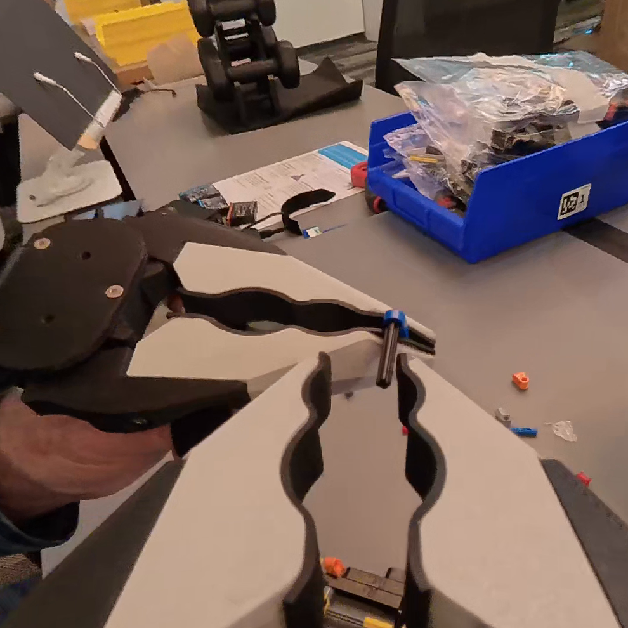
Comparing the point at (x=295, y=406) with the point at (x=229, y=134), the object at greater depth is the point at (x=229, y=134).
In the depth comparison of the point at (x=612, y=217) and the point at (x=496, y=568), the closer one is the point at (x=496, y=568).
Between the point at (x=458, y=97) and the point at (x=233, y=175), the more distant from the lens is the point at (x=233, y=175).
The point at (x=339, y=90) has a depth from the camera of 45.2 inches.
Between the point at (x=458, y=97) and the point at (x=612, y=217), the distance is 9.0 inches.
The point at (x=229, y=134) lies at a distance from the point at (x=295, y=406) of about 43.5 inches.
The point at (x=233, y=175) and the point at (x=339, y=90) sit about 14.0 inches from each other.
